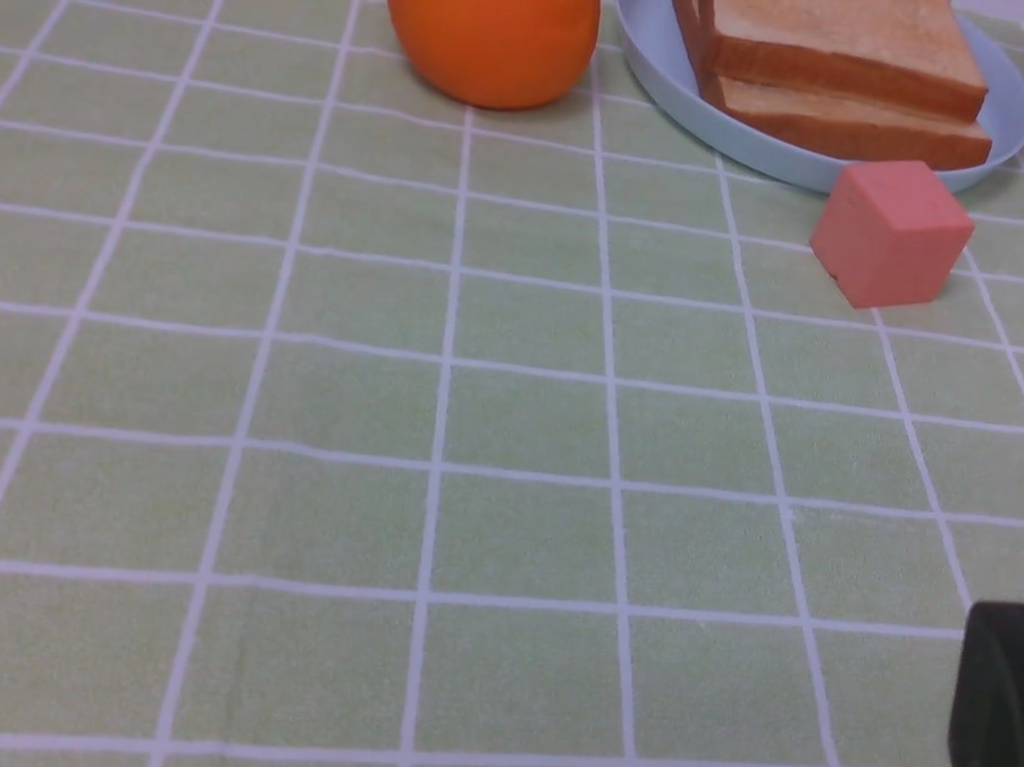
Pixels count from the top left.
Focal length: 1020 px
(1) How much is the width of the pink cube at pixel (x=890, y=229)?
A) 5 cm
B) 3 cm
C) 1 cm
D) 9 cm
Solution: A)
